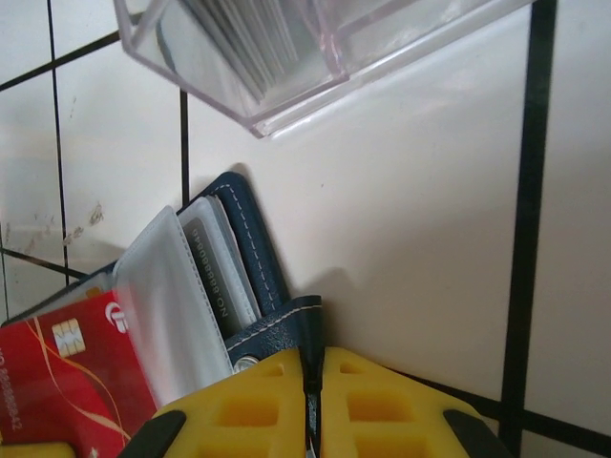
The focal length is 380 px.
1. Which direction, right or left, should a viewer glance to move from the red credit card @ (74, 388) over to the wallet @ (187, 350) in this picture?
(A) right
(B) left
(A)
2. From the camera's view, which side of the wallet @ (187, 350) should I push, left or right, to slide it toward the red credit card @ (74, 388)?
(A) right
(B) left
(A)
